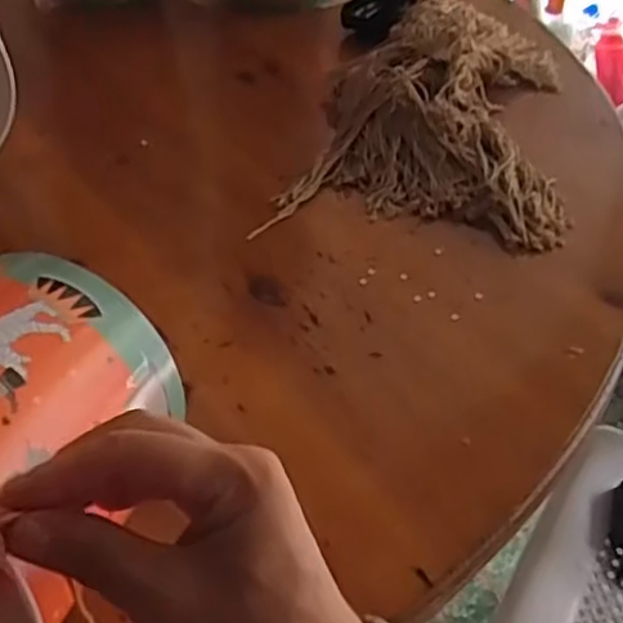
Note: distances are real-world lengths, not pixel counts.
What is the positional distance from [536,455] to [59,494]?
0.993 feet

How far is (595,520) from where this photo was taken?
83.6 cm

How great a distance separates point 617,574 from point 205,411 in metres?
0.534

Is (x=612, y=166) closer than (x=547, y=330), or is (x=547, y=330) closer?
(x=547, y=330)

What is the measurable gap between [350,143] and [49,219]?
0.246 m

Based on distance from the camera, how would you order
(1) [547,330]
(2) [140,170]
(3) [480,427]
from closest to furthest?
(3) [480,427] → (1) [547,330] → (2) [140,170]

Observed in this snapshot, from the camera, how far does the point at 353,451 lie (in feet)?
1.543

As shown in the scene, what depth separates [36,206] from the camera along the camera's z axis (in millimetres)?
637

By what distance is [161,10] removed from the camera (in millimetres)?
917

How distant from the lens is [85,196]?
2.119 ft

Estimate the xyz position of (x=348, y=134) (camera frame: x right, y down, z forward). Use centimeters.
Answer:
(3.1, -14.7, 69.1)

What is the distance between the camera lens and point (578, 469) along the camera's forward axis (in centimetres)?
87.1

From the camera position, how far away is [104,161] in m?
0.688

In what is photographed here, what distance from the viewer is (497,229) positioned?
627mm

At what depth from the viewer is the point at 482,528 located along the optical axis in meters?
0.433

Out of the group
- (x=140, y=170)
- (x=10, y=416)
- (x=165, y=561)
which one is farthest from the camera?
(x=140, y=170)

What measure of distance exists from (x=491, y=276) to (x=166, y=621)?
15.96 inches

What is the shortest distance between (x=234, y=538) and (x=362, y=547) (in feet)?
0.630

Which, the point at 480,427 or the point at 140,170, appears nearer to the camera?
the point at 480,427

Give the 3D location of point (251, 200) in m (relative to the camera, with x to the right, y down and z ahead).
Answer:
(-0.046, -0.087, 0.649)

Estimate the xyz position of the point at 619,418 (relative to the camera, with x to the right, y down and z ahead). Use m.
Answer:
(0.568, 0.198, 1.499)

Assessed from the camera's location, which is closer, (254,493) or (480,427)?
(254,493)

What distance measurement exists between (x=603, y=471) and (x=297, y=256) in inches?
18.83
